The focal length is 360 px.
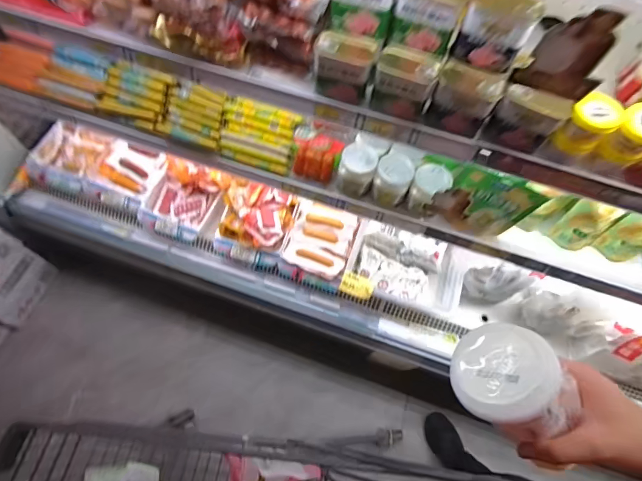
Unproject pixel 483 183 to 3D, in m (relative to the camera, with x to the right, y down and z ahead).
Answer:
(0.336, -0.117, 0.742)

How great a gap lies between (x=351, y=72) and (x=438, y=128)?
0.182 metres

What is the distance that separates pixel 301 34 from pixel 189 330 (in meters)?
1.151

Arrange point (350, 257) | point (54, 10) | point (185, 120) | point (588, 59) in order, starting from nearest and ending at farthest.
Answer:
point (588, 59), point (54, 10), point (185, 120), point (350, 257)

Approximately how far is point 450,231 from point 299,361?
78.2cm

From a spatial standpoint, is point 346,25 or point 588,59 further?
point 346,25

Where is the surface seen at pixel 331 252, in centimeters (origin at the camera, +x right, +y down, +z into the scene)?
(3.2, 3.6, 108.8)

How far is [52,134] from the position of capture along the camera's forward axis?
1.233 metres

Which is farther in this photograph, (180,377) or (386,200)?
(180,377)

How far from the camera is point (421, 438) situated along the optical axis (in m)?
1.274

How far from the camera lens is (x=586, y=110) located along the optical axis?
52.9 centimetres

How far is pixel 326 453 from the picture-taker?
2.695 feet

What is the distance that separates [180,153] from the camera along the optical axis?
97.1cm

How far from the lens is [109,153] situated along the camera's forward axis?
1.191m

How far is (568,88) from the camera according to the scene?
1.399 ft

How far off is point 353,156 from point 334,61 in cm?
27.0

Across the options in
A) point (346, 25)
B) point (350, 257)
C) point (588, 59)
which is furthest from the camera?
point (350, 257)

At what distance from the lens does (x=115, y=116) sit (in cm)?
93.8

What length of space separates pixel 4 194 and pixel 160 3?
0.948 meters

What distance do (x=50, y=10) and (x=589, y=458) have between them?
105.4 centimetres

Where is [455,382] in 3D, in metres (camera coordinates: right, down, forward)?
(0.122, 0.130, 0.327)

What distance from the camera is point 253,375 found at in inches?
51.80

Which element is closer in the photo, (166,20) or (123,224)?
(166,20)
